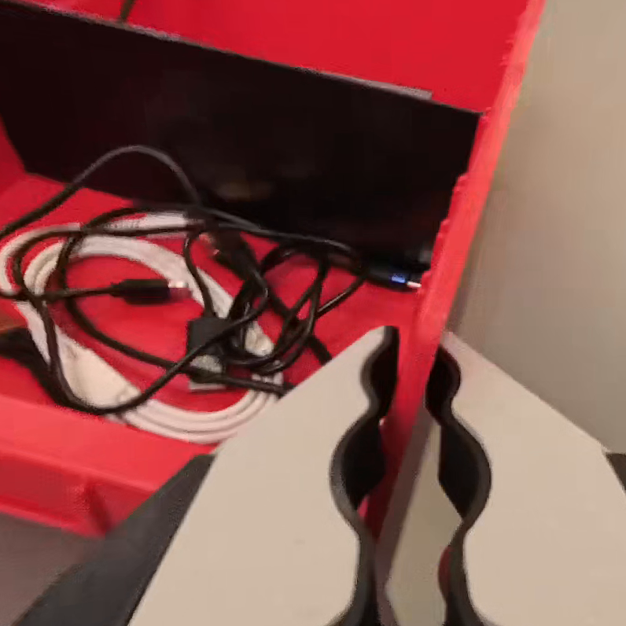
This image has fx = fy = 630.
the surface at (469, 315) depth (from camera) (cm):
26
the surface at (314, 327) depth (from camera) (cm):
23
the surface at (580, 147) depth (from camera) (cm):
38
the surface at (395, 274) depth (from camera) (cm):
26
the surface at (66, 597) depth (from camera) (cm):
8
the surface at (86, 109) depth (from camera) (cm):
27
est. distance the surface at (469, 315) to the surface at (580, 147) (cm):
18
